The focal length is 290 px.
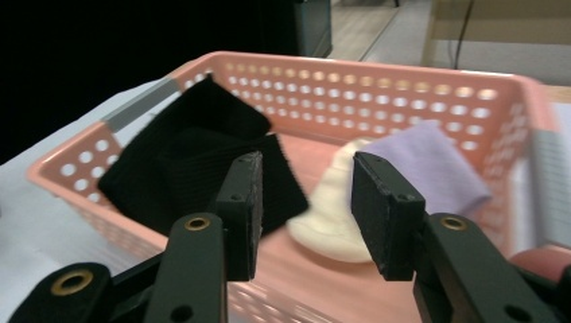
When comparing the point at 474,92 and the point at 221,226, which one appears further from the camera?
the point at 474,92

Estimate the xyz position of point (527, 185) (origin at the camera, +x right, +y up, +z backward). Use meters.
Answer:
(0.121, -0.012, -0.145)

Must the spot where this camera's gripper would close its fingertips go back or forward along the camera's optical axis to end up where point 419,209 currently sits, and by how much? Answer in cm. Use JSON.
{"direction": "back", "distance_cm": 4.1}

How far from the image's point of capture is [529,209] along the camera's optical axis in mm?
133

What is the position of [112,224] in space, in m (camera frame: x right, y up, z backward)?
(-0.091, -0.033, -0.153)

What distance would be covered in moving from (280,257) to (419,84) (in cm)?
17.5

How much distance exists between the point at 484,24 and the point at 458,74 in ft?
4.245

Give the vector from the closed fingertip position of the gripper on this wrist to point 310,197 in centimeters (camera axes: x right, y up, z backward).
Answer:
(1.3, -2.4, -13.5)

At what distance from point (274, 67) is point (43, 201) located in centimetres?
27.1

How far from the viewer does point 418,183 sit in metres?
0.215

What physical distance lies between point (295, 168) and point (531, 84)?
18.6 cm

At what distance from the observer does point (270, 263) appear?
0.687 feet

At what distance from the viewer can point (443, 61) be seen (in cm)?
168.4

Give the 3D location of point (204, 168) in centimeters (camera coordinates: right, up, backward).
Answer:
(-6.0, -0.6, -21.7)

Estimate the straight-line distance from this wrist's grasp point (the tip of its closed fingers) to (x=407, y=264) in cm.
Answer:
4.7

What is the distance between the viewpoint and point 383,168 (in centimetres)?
8.9

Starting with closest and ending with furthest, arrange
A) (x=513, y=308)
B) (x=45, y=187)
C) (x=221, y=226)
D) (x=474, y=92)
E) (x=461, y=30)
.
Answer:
(x=513, y=308), (x=221, y=226), (x=45, y=187), (x=474, y=92), (x=461, y=30)

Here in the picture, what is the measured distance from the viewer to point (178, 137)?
0.224 metres

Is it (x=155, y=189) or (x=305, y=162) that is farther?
(x=305, y=162)

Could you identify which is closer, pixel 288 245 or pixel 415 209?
pixel 415 209

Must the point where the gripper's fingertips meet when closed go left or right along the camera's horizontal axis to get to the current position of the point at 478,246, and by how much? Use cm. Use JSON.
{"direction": "right", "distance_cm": 3.1}

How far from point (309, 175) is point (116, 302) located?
220 millimetres

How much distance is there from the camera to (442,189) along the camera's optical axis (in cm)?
20.2

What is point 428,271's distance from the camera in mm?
68

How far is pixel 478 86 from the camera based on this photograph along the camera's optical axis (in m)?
0.217

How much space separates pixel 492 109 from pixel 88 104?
126.7 centimetres

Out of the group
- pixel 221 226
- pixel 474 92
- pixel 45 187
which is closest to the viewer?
pixel 221 226
